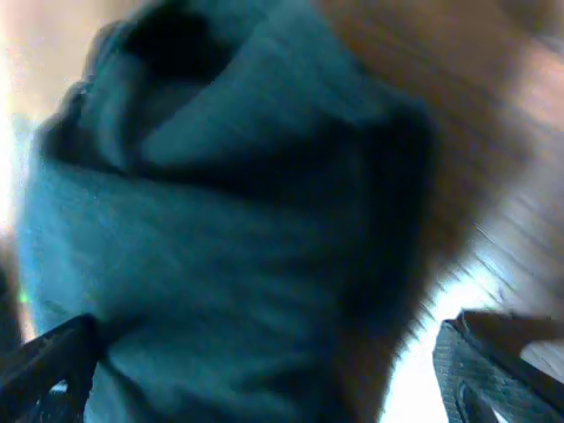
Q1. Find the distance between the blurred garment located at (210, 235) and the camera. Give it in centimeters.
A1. Maybe 8.9 cm.

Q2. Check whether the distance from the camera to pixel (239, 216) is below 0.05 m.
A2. Nope

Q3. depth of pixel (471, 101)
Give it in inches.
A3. The camera is 3.7 in from pixel (471, 101).

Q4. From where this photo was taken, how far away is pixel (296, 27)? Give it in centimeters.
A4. 9.0 cm, roughly.

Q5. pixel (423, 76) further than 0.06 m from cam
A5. Yep

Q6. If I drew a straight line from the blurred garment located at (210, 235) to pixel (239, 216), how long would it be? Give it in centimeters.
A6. About 0.8 cm apart.

